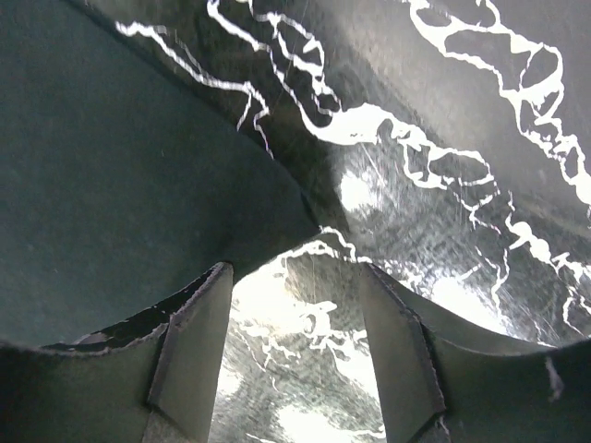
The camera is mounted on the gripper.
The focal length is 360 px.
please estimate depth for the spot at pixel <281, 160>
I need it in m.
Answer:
About 0.150 m.
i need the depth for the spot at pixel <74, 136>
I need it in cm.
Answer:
About 13.7 cm.
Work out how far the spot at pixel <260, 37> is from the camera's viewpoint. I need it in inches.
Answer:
About 5.2 in.
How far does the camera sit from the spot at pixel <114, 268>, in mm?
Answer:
About 159 mm.
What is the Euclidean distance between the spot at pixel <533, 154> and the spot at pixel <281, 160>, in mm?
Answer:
About 112 mm.
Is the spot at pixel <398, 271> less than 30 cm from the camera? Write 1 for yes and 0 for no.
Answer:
1
